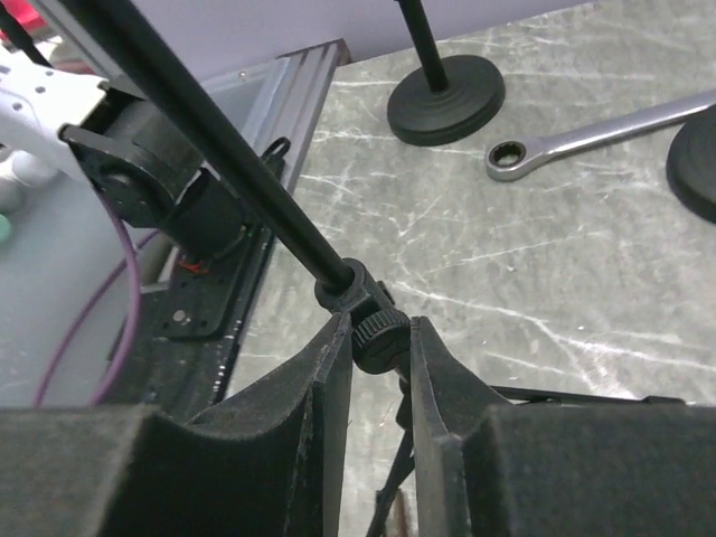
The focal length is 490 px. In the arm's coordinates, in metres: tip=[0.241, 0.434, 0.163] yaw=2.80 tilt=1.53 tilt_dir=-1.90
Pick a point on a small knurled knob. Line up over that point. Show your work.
Small knurled knob: pixel (383, 330)
Where the gripper would land: (381, 327)
Gap right in the image ≈ 0.006 m
Gap up in the image ≈ -0.010 m
Image right, in the arm's axes = (cos(yaw), sin(yaw)) = (cos(2.80), sin(2.80)) = (-0.942, 0.335)
Image up, in the arm's axes = (-sin(yaw), cos(yaw)) = (-0.335, -0.942)
Move = gap right × image right + gap up × image up = 0.006 × (-0.942, 0.335) + (-0.010) × (-0.335, -0.942) = (-0.002, 0.011) m
New position = tip + move = (0.241, 0.434) + (-0.002, 0.011) = (0.239, 0.445) m
Distance to move = √((-0.002)² + 0.011²) = 0.011 m
Already lined up (within 0.02 m)? 0.011 < 0.02, so yes
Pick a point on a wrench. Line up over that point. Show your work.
Wrench: pixel (515, 156)
Where the gripper would land: (381, 327)
Gap right in the image ≈ 0.052 m
Gap up in the image ≈ 0.227 m
Image right, in the arm's axes = (cos(yaw), sin(yaw)) = (cos(2.80), sin(2.80)) = (-0.942, 0.335)
Image up, in the arm's axes = (-sin(yaw), cos(yaw)) = (-0.335, -0.942)
Move = gap right × image right + gap up × image up = 0.052 × (-0.942, 0.335) + 0.227 × (-0.335, -0.942) = (-0.125, -0.196) m
New position = tip + move = (0.241, 0.434) + (-0.125, -0.196) = (0.116, 0.238) m
Distance to move = √((-0.125)² + (-0.196)²) = 0.232 m
Already lined up (within 0.02 m)? 0.232 ≥ 0.02, so no
